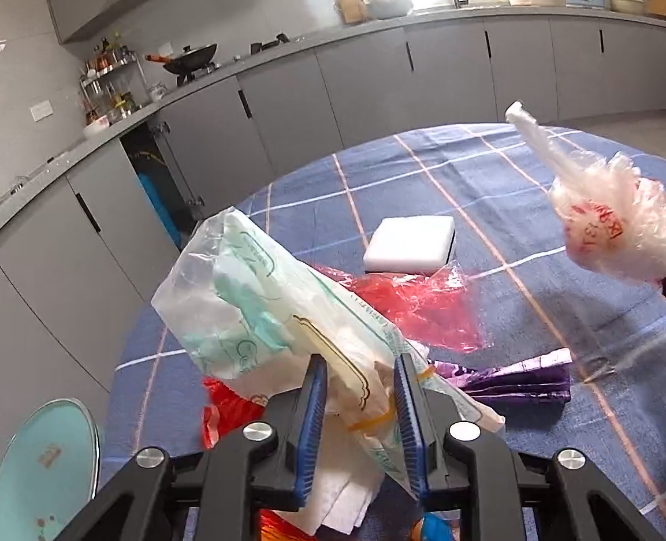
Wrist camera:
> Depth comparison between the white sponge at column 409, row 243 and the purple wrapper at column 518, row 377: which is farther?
The white sponge.
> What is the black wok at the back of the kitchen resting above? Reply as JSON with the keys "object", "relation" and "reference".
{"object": "black wok", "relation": "on", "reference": "kitchen counter"}
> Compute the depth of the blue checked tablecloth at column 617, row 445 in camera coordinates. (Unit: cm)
Roughly 11.2 cm.
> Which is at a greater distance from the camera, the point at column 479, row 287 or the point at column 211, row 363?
The point at column 479, row 287.
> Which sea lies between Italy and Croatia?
The Adriatic Sea lies between Italy and Croatia.
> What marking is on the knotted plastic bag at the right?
Red printed writing
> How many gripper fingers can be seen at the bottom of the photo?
There are two gripper fingers.
